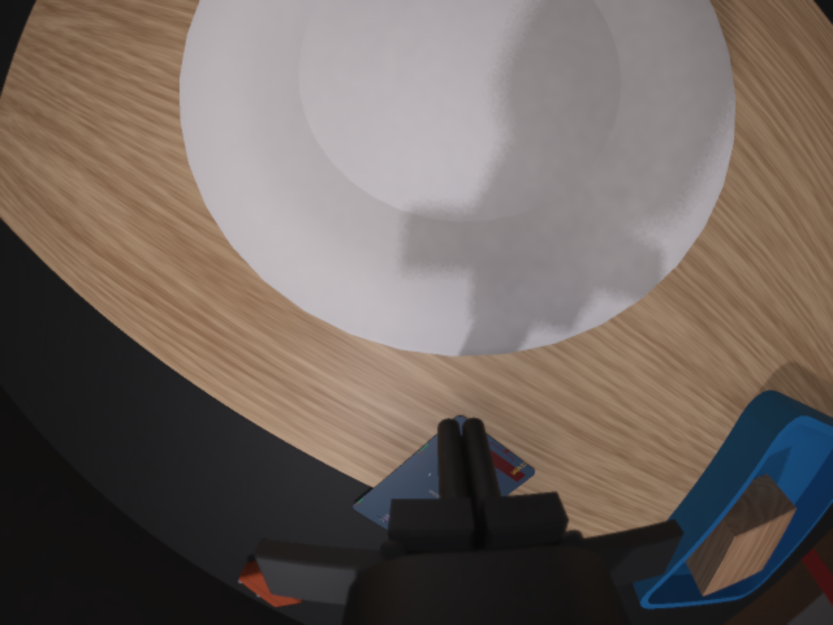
For the TCP to aim directly at the tray at (x=729, y=477), the required in-plane correction is 15.6cm right and 5.3cm down.
For the TCP to aim directly at the block at (x=742, y=537), the required in-plane correction is 16.8cm right and 8.4cm down.
For the TCP to aim directly at the plate at (x=458, y=156), the required in-plane correction is 0.0cm left and 9.3cm up.
For the TCP to aim directly at the point at (x=434, y=462), the required in-plane correction is 0.7cm left and 4.3cm down.
For the TCP to aim directly at the point at (x=704, y=297), the required in-plane correction is 11.7cm right and 4.2cm up.
For the TCP to aim directly at the point at (x=384, y=529), the required in-plane correction is 3.4cm left and 9.9cm down.
